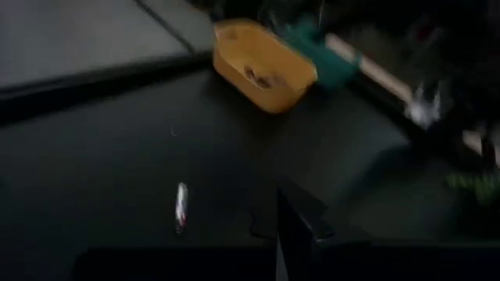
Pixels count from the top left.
How much left-right adjustment before the fingers are lined up with the white battery located at (181, 206)?
=> 76 mm to the left
Where along the depth axis is the white battery located at (181, 206), counting from the camera?
=> Approximately 236 mm
What is the vertical displacement of the white battery located at (181, 206) from the gripper axis in the tool frame?
=> 81 mm down
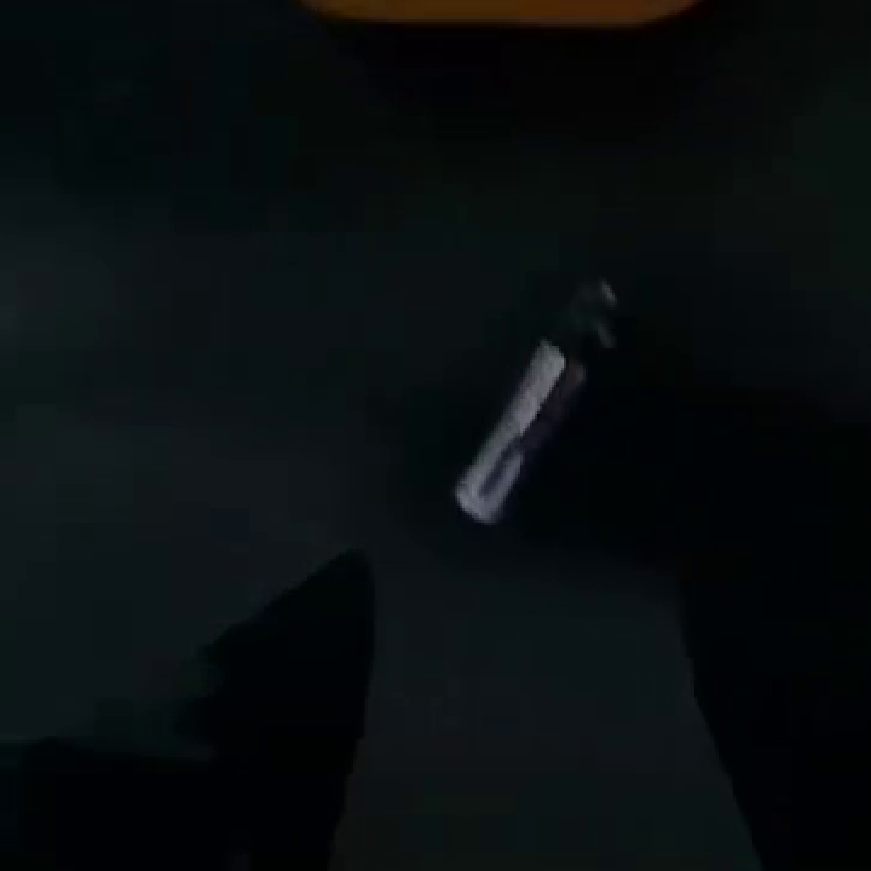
How much left-right adjustment before the fingers are lined up with the silver battery located at (528, 436)?
=> 3 mm to the right
Where along the depth axis is the silver battery located at (528, 436), counting from the camera?
=> Approximately 141 mm
What is the vertical displacement of the silver battery located at (528, 436) from the gripper axis in the tool frame?
=> 7 mm up
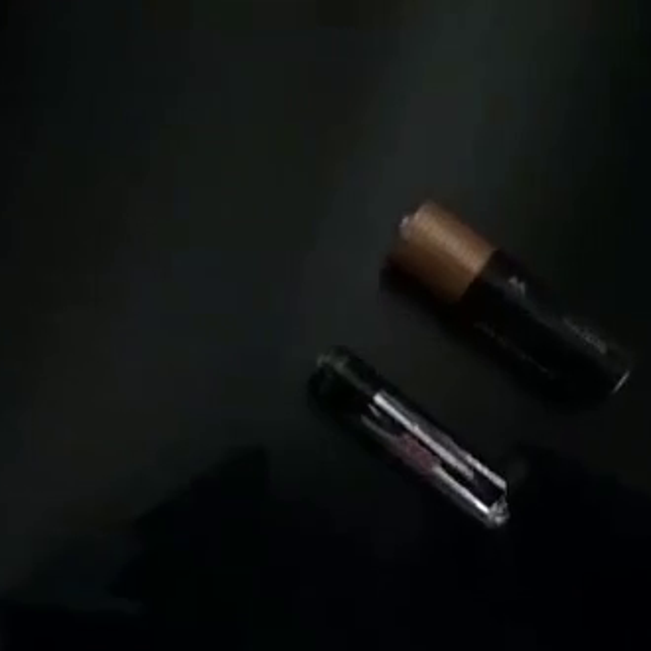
How much left-right adjustment before the fingers are lined up with the copper-topped dark battery located at (504, 316)?
=> 24 mm to the right
Where along the depth axis is the thin silvery battery located at (413, 436), counting from the camera?
=> Approximately 118 mm
What is the vertical displacement of the copper-topped dark battery located at (504, 316) from the gripper axis in the tool frame?
=> 20 mm up
